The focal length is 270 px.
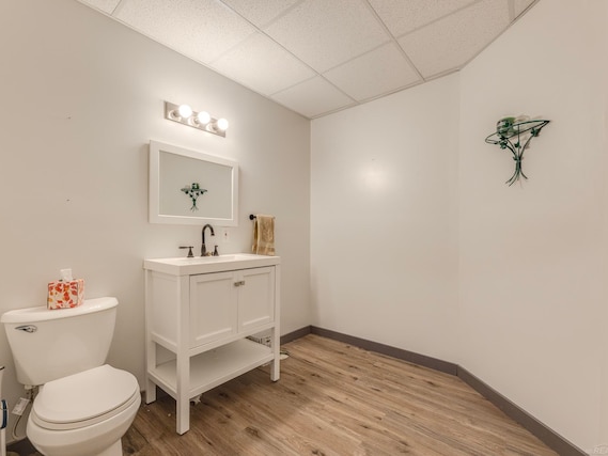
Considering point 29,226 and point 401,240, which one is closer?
point 29,226

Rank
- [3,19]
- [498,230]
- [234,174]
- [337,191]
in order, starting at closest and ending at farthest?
[3,19] < [498,230] < [234,174] < [337,191]

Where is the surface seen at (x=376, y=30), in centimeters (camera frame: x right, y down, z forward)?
(47, -126, 171)

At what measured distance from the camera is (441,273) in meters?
2.22

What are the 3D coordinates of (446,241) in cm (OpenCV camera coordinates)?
(116, 11, 220)

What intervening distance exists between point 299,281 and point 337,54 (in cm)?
211

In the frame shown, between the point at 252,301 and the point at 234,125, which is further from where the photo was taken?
the point at 234,125

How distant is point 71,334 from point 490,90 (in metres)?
2.88

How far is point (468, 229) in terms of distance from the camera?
2.04 meters

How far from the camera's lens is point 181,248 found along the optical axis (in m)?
1.95

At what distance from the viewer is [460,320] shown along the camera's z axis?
2.11 meters

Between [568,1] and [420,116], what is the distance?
104cm

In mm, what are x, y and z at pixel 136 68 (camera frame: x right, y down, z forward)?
(-1088, -1033, 1738)

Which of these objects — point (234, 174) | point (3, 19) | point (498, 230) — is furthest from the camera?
point (234, 174)

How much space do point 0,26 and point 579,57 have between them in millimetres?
2806

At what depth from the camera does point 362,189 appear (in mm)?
2675

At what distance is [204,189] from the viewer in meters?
2.10

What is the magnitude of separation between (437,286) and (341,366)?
106 cm

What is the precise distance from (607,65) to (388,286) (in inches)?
75.3

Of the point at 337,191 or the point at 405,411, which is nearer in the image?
the point at 405,411

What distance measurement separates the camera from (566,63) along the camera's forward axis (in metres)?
1.38

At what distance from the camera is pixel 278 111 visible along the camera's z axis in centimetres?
272

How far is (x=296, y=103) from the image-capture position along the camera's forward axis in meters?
2.69
